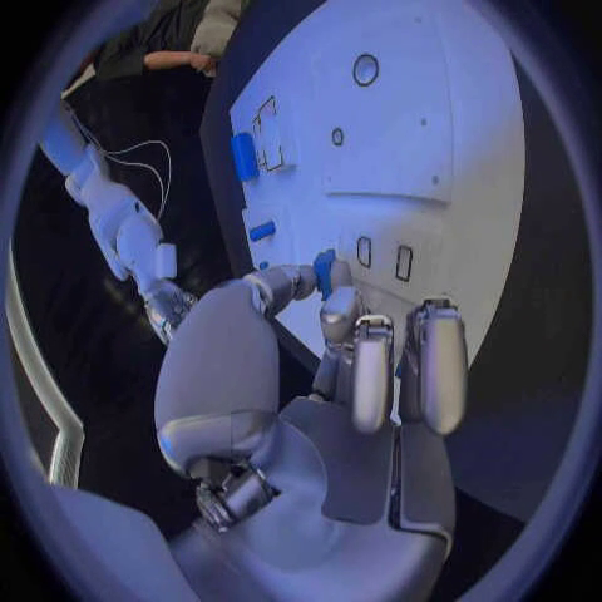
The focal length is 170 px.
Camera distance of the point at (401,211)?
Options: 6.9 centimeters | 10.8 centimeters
10.8 centimeters
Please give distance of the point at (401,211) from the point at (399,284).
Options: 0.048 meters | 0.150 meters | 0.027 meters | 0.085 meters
0.048 meters
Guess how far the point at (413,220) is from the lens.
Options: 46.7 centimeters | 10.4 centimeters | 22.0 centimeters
10.4 centimeters
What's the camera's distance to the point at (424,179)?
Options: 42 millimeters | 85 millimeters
85 millimeters
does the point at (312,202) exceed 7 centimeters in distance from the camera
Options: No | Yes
Yes
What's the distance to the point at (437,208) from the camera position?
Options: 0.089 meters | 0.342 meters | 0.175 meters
0.089 meters
